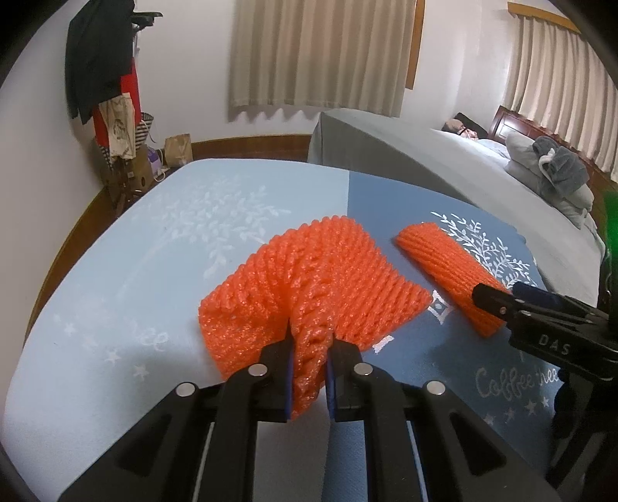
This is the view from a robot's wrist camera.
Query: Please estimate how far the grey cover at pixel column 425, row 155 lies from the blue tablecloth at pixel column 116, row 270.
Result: 36.6 inches
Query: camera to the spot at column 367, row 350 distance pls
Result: 5.5 inches
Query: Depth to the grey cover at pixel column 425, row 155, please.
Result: 28.9 inches
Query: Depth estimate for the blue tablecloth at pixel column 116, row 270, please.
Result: 6.3 inches
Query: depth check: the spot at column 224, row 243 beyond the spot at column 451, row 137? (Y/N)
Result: N
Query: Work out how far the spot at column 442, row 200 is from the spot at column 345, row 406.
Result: 13.6 inches
